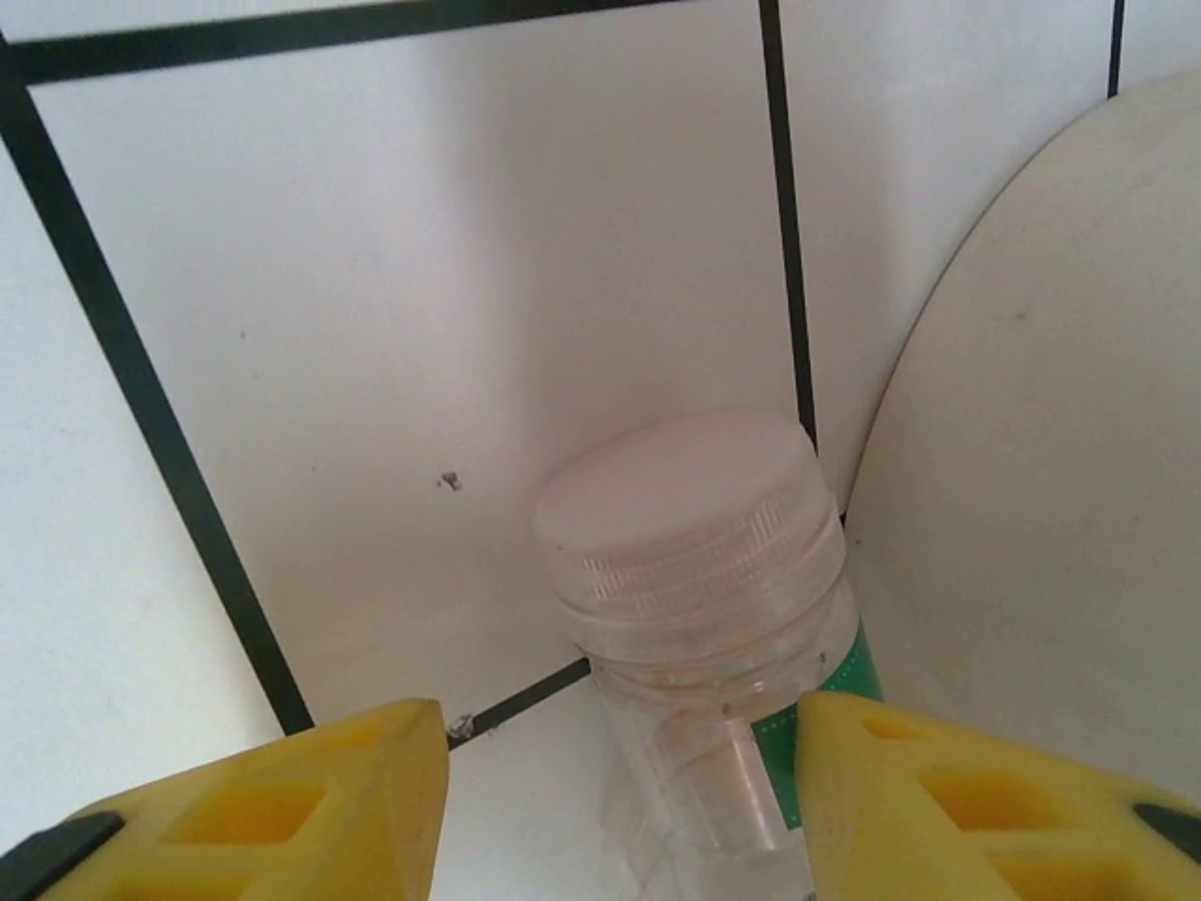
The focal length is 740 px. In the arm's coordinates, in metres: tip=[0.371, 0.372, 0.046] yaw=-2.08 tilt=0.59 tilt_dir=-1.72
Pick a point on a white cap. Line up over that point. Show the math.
White cap: at (689, 535)
Going straight down, the gripper lands at: (511, 633)
Error right in the picture: about 0.016 m
Error up in the picture: about 0.021 m
Picture right, in the arm's axes = (cos(yaw), sin(yaw)) = (cos(-2.08), sin(-2.08)) = (-0.487, -0.873)
Picture up, in the arm's axes = (-sin(yaw), cos(yaw)) = (0.873, -0.487)
Move = error right * picture right + error up * picture up = 0.016 * (-0.487, -0.873) + 0.021 * (0.873, -0.487) = (0.011, -0.024) m
Target = tip + move = (0.371, 0.372) + (0.011, -0.024) = (0.382, 0.348) m
Length of the move = sqrt(0.011^2 + (-0.024)^2) = 0.026 m
Lined up before the move (within 0.02 m)? 0.026 >= 0.02, so no
